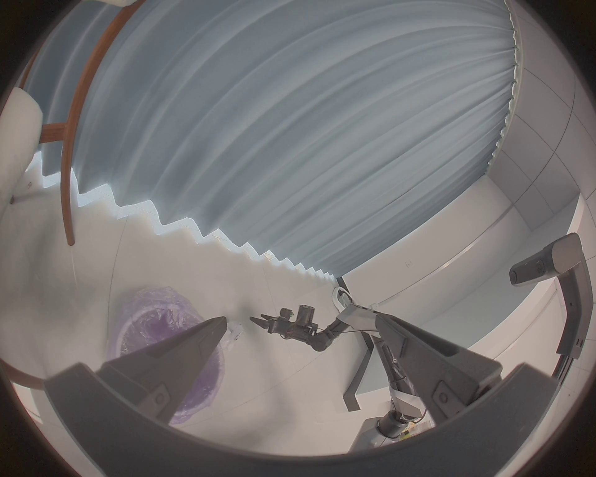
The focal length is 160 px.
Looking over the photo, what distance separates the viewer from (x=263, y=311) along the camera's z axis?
81.0cm

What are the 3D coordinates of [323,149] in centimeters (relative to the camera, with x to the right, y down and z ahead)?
(10.9, -37.1, 61.0)

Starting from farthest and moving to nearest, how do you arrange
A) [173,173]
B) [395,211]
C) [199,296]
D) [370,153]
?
[395,211] → [370,153] → [199,296] → [173,173]

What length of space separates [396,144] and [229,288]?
1.086m

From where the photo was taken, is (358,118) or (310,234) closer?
(358,118)

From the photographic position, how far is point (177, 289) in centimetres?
50.1

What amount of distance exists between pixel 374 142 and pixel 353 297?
1885 mm

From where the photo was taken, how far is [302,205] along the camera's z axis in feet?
2.724

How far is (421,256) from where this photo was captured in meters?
1.672

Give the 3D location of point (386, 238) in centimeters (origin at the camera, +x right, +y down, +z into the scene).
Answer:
(94.9, -0.9, 159.0)

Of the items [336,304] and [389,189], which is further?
[336,304]

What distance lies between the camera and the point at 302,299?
1.196 m

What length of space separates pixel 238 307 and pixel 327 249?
2.754 ft

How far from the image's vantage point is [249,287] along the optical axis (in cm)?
83.3

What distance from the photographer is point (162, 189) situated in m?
0.500

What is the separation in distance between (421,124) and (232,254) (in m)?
1.230

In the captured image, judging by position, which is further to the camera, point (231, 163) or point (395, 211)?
point (395, 211)

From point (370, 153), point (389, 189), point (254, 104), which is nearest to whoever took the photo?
point (254, 104)

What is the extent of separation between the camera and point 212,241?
795mm

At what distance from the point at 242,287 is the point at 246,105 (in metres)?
0.770

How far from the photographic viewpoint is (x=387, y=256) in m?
1.875

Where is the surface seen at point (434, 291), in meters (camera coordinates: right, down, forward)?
(1.647, 0.628, 1.518)

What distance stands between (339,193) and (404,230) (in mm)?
1234
